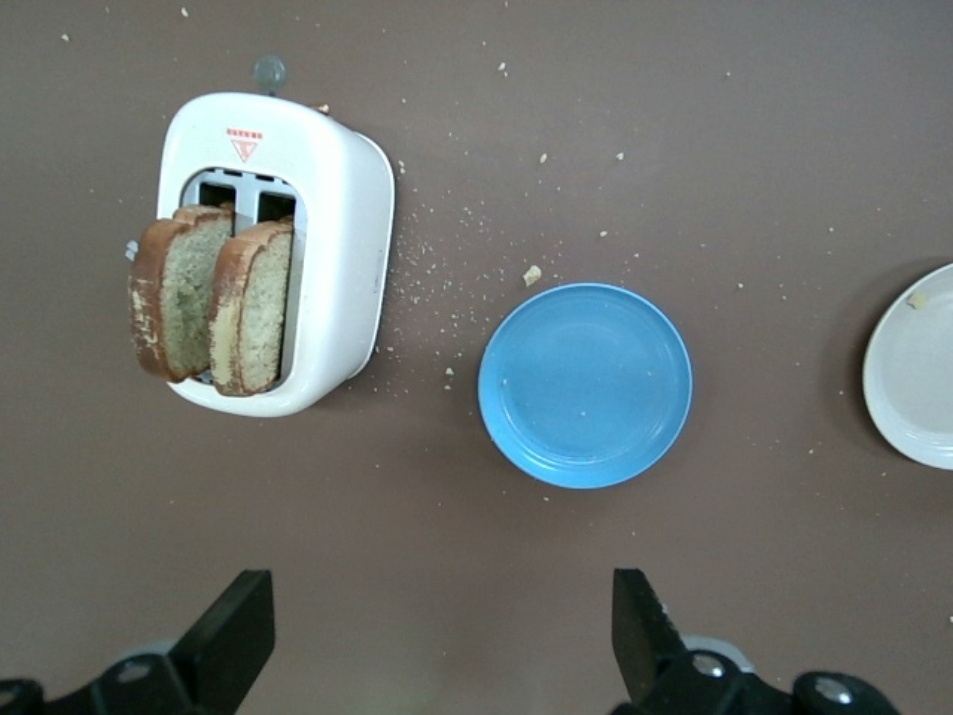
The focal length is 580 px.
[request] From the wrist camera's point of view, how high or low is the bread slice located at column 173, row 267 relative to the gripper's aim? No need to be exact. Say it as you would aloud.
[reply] up: ten centimetres
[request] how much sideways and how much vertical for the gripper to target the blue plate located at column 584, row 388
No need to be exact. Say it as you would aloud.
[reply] right: eleven centimetres, up: zero centimetres
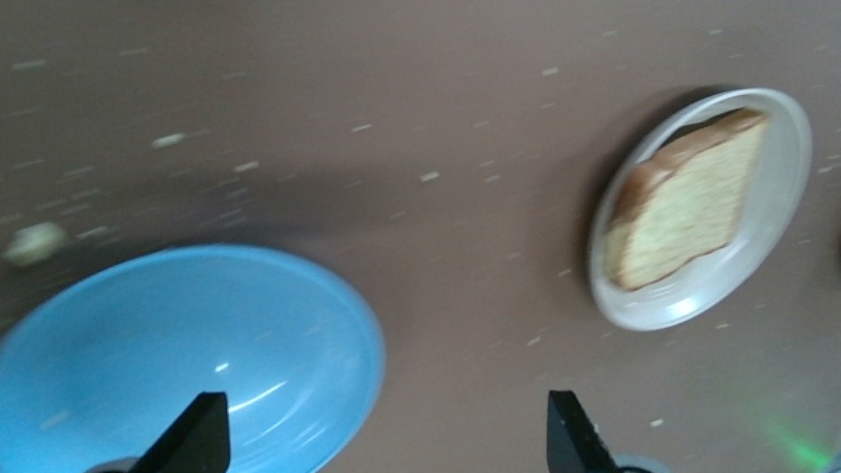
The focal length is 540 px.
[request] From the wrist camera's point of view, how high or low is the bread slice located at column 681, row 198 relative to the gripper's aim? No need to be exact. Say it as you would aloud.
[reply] up: five centimetres
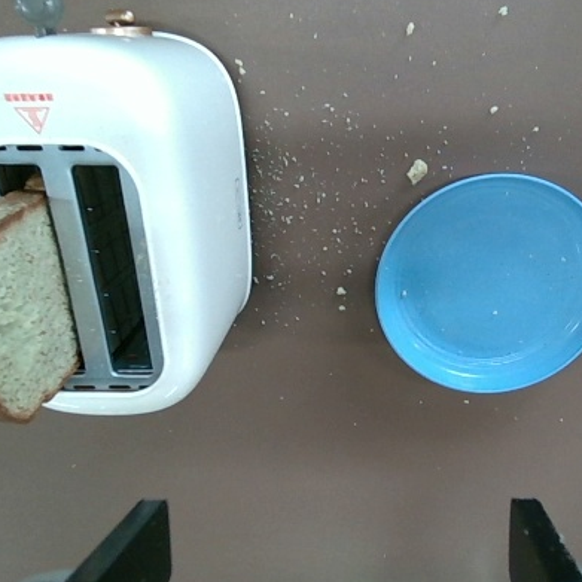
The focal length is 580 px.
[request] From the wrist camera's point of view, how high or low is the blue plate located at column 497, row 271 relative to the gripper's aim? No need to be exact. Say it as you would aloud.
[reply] up: five centimetres
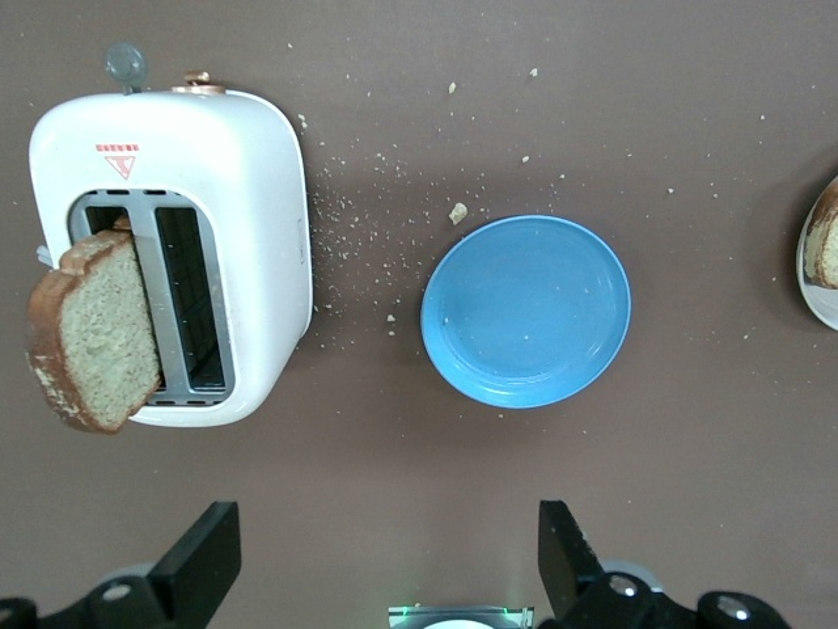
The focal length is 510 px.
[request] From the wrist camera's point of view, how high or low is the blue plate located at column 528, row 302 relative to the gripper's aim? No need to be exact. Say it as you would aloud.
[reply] up: five centimetres
